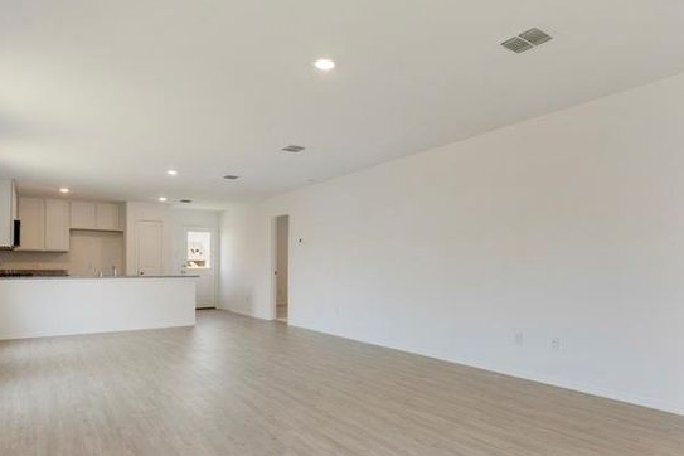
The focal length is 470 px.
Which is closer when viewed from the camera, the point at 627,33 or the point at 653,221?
the point at 627,33

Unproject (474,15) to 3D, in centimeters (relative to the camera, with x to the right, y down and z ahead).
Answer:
(78, -122, 284)

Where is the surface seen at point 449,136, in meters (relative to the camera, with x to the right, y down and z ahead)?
(1.23, -1.01, 5.41)

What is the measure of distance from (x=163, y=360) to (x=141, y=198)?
18.0 feet

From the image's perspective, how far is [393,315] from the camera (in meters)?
6.39

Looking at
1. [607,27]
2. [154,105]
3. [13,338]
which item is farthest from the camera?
[13,338]

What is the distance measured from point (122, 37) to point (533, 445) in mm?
3664

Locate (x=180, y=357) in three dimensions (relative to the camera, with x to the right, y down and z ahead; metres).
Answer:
(-1.99, 1.63, 5.89)

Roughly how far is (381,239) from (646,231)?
11.7 ft

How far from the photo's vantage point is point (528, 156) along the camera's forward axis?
15.5ft

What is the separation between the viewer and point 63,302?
7934mm

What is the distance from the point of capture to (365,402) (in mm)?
3820

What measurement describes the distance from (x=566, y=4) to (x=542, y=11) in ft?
0.43

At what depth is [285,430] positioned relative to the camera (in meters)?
3.18

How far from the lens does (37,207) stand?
9.95 m

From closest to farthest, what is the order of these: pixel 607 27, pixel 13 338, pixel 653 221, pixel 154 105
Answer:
1. pixel 607 27
2. pixel 653 221
3. pixel 154 105
4. pixel 13 338

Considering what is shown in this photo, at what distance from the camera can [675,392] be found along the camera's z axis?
342cm

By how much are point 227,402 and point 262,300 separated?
6.18 meters

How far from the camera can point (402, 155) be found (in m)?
6.34

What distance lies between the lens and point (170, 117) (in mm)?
4860

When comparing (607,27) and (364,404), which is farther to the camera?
(364,404)

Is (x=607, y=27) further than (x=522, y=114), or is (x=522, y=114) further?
(x=522, y=114)

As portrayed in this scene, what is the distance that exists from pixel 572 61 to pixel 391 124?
6.34 feet
